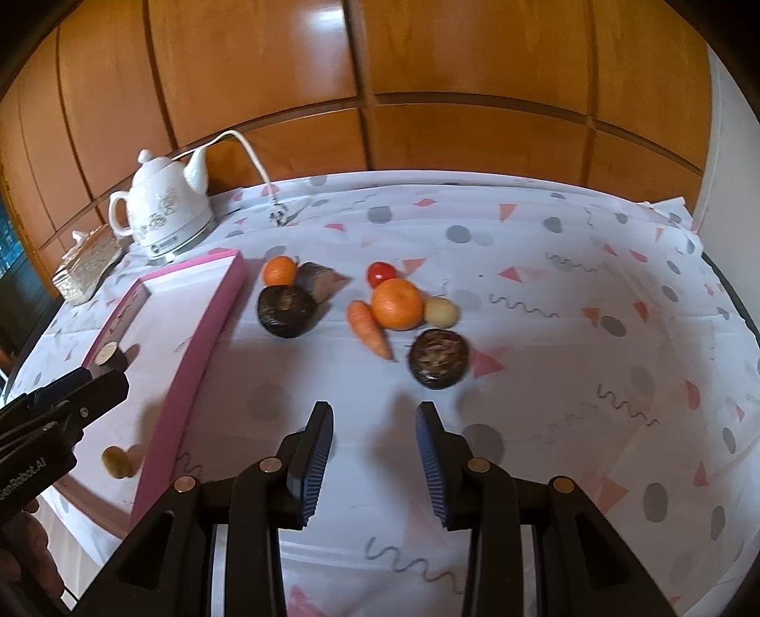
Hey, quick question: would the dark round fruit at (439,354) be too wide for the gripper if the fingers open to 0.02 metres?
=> yes
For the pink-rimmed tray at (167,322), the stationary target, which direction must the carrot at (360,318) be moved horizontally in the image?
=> left
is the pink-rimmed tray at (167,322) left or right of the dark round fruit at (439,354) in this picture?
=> left
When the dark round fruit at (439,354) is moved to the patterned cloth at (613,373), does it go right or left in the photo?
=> right
